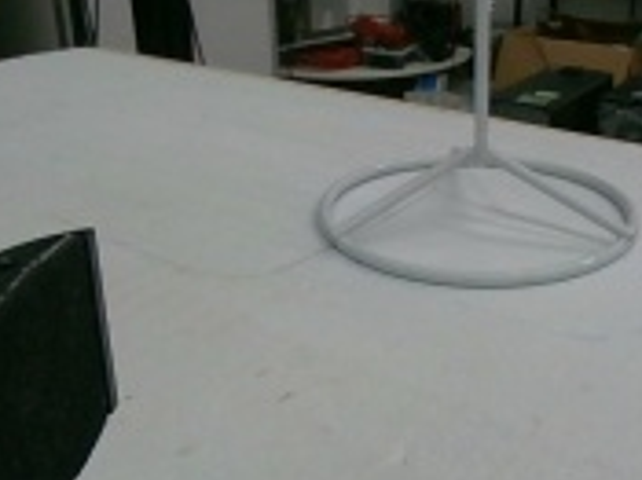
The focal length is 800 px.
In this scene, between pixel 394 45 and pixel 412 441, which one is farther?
pixel 394 45

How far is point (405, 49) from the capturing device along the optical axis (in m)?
3.187

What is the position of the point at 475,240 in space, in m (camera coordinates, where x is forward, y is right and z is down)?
(0.323, 0.064, 0.000)

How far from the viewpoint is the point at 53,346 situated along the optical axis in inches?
3.34

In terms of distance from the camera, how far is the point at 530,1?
11.233ft

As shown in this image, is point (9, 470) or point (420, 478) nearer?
point (9, 470)

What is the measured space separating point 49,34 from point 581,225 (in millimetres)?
2318

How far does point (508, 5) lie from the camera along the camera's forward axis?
349.0cm

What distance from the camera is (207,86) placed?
0.584 meters

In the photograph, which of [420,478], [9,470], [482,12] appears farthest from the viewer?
[482,12]

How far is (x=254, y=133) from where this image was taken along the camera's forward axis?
1.549 ft

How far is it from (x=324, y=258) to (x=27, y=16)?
7.769 ft

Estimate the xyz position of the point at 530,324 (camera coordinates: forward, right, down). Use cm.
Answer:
(25.8, 6.9, 2.8)

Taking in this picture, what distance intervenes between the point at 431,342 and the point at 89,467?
0.106 metres

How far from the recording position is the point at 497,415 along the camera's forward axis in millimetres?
217

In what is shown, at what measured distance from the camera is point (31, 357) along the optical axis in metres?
0.080

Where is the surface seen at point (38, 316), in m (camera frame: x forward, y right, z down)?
(0.082, -0.028, 0.008)

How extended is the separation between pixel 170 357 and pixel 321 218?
0.111m

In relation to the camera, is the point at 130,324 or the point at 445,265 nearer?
the point at 130,324

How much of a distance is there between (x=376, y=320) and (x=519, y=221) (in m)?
0.101

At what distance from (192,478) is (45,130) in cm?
34.3

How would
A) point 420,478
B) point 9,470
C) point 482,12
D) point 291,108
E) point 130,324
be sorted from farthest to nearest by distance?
1. point 291,108
2. point 482,12
3. point 130,324
4. point 420,478
5. point 9,470

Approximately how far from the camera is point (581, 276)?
289 millimetres
